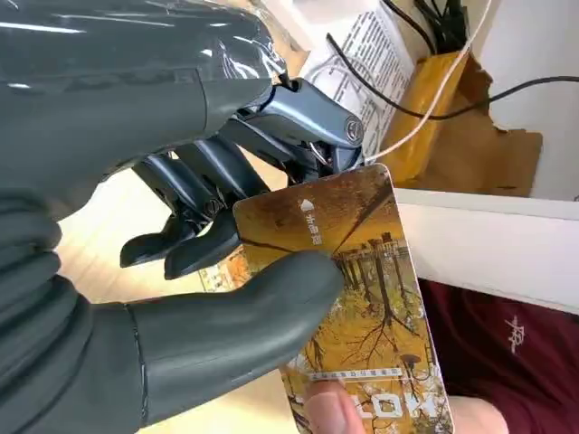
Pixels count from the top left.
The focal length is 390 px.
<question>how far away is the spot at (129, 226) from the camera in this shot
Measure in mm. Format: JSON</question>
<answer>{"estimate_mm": 266}</answer>
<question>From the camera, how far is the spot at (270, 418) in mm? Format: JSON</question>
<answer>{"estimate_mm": 380}</answer>
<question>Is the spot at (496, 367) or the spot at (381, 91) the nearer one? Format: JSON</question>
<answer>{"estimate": "spot at (381, 91)"}</answer>
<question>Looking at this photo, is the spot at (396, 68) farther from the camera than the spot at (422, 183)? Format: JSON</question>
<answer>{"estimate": true}</answer>
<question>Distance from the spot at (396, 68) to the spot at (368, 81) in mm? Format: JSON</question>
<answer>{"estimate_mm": 74}</answer>
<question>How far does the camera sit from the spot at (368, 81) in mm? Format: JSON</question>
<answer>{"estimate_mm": 442}</answer>
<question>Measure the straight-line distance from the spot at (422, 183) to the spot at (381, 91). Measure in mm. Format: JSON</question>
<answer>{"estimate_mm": 129}</answer>
